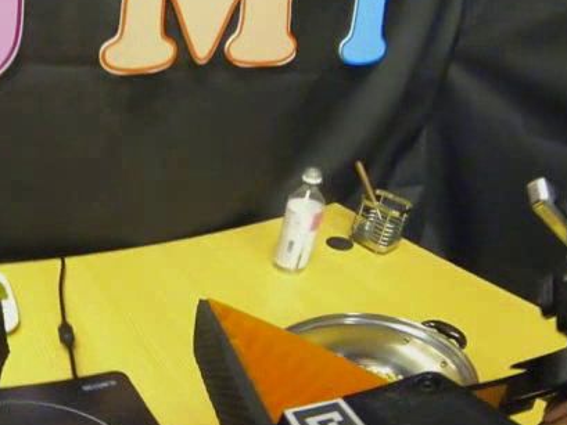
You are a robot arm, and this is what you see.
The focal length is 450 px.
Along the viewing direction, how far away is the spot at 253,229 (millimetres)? It's roughly 842mm from the lens.
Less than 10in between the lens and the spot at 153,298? no
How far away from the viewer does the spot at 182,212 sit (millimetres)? Its depth is about 730mm.
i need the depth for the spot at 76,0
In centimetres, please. Somewhere near 43.2cm.
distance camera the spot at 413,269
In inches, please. About 30.9in.
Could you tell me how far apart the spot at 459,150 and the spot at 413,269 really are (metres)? Just about 0.452m.
